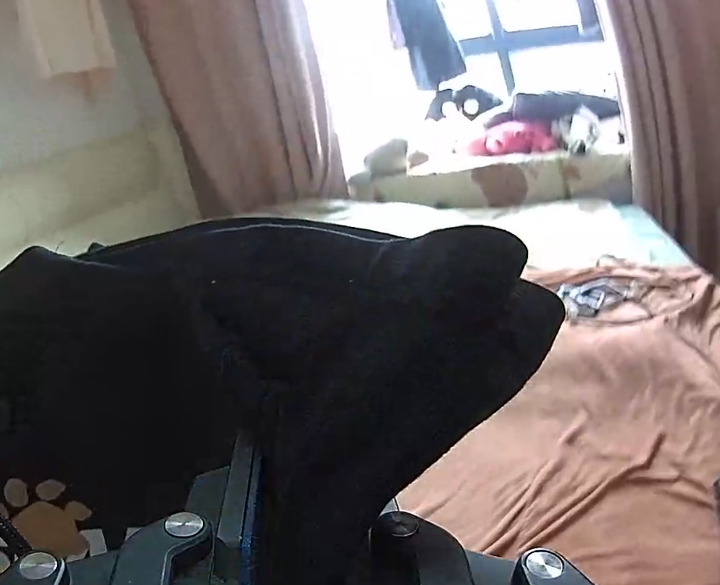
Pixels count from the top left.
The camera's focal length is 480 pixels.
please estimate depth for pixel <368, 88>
That's 2070 millimetres.
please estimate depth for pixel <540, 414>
That's 623 millimetres.
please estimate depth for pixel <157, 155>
That's 2027 millimetres.
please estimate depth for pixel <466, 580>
That's 68 millimetres.
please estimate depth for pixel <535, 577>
That's 67 millimetres.
